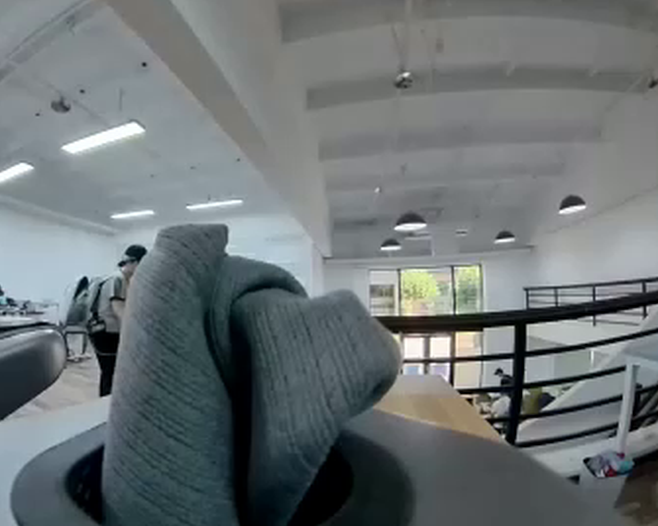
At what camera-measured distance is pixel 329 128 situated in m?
4.504

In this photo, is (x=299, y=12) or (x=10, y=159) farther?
(x=10, y=159)

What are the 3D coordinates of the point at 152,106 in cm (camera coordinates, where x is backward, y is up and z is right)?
(-307.5, 207.7, -218.9)

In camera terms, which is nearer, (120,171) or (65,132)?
(65,132)

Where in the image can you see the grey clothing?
(217,350)

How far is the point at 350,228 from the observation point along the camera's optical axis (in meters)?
7.543

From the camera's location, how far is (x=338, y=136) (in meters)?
4.811

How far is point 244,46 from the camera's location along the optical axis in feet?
4.823

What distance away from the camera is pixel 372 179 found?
20.237ft

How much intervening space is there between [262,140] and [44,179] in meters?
5.570

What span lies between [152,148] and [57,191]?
2680mm

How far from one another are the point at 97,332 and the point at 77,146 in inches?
87.29

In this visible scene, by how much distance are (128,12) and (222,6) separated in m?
0.669

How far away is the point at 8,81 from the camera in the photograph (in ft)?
5.447

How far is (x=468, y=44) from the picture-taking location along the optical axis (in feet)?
9.595

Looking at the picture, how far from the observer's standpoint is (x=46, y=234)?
4283 mm

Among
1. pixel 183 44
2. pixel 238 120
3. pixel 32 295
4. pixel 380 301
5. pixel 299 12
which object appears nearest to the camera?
pixel 183 44

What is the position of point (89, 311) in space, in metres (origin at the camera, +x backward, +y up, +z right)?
(-1.704, -0.413, -1.709)
